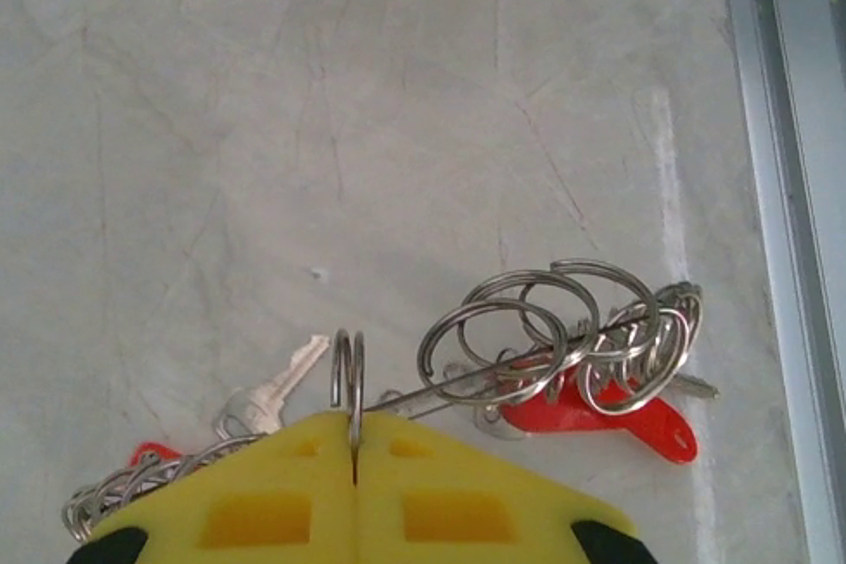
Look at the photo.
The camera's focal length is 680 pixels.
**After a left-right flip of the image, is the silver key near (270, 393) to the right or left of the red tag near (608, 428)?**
Right

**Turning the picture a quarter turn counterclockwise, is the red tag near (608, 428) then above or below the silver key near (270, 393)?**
Above

